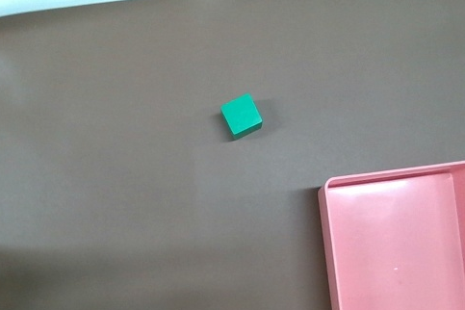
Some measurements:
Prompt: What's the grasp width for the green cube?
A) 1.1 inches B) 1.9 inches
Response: B

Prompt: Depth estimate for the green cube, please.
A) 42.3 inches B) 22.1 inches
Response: B

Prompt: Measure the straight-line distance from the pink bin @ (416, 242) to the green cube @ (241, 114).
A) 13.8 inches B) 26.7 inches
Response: A

